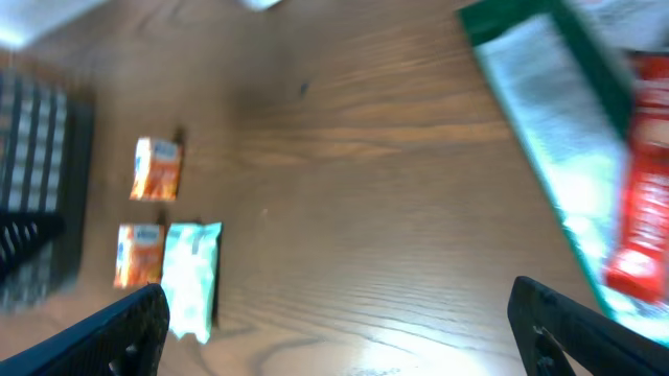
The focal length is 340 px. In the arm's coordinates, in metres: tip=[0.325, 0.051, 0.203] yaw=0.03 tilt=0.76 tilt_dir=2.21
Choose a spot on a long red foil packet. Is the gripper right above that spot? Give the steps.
Long red foil packet: at (635, 275)
Where the gripper would land: (455, 267)
Error right in the image ~ 0.113 m
Error up in the image ~ 0.001 m
Image right, in the arm's axes = (cos(yaw), sin(yaw)) = (cos(0.03), sin(0.03)) = (1.000, 0.030)
Image up, in the arm's axes = (-sin(yaw), cos(yaw)) = (-0.030, 1.000)
Move = error right * image right + error up * image up = 0.113 * (1.000, 0.030) + 0.001 * (-0.030, 1.000) = (0.113, 0.004) m
Goal = tip + move = (0.325, 0.051) + (0.113, 0.004) = (0.438, 0.055) m
Distance to move = sqrt(0.113**2 + 0.004**2) = 0.113 m
Lined up (within 0.02 m)? 0.113 >= 0.02, so no
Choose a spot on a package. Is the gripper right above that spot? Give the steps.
Package: at (191, 247)
Where the gripper would land: (455, 267)
Error right in the image ~ -0.298 m
Error up in the image ~ 0.014 m
Image right, in the arm's axes = (cos(yaw), sin(yaw)) = (cos(0.03), sin(0.03)) = (1.000, 0.030)
Image up, in the arm's axes = (-sin(yaw), cos(yaw)) = (-0.030, 1.000)
Move = error right * image right + error up * image up = -0.298 * (1.000, 0.030) + 0.014 * (-0.030, 1.000) = (-0.298, 0.005) m
Goal = tip + move = (0.325, 0.051) + (-0.298, 0.005) = (0.027, 0.056) m
Distance to move = sqrt((-0.298)**2 + 0.005**2) = 0.298 m
Lined up (within 0.02 m)? 0.298 >= 0.02, so no
